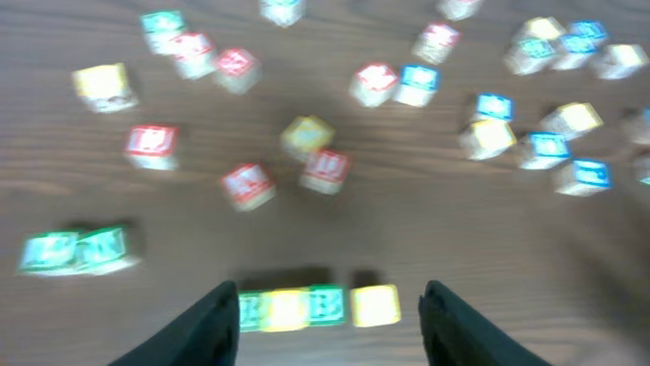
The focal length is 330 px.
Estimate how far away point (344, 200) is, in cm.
33.2
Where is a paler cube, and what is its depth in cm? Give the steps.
Pixel: (583, 179)
Edges: (582, 159), (582, 195)
Size in pixels = 195 - 159 = 36 px
True size: about 4.0 cm
Depth = focal length * true size / size in pixels = 330 * 4.0 / 36 = 36.7 cm
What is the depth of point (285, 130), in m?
0.352
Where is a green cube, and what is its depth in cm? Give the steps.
Pixel: (326, 294)
Edges: (327, 285), (327, 325)
Size in pixels = 325 - 285 = 40 px
True size: about 3.1 cm
Depth = focal length * true size / size in pixels = 330 * 3.1 / 40 = 25.6 cm
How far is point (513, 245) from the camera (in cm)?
33.8
